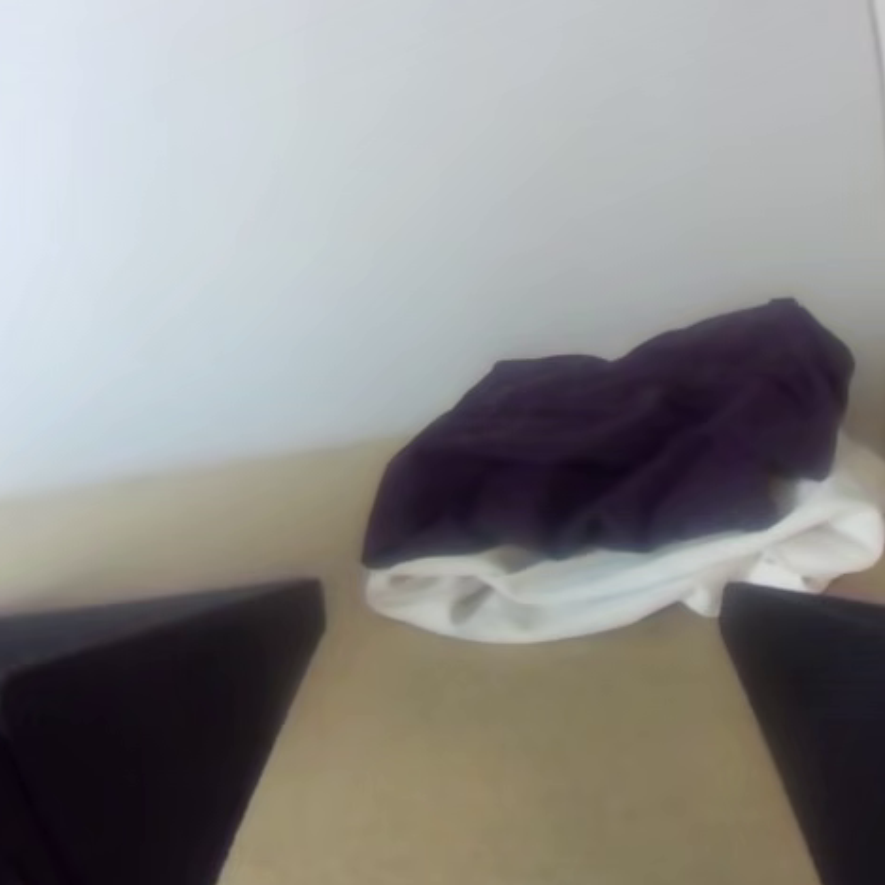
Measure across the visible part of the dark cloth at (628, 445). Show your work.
True size ~ 25.6 cm
Opposite edges: (376, 502), (846, 397)
Apparent size = sqrt((846 - 376)**2 + (502 - 397)**2) = 482 px
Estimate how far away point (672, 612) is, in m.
0.297
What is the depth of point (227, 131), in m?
0.615
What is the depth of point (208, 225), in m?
0.653
